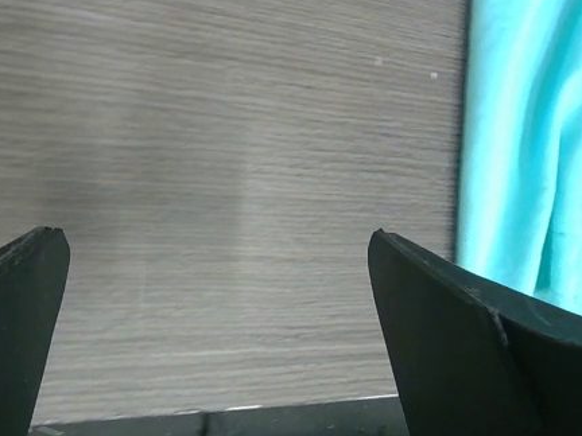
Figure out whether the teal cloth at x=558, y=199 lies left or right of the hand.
Right
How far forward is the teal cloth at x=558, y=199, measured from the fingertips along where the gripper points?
About 93 mm
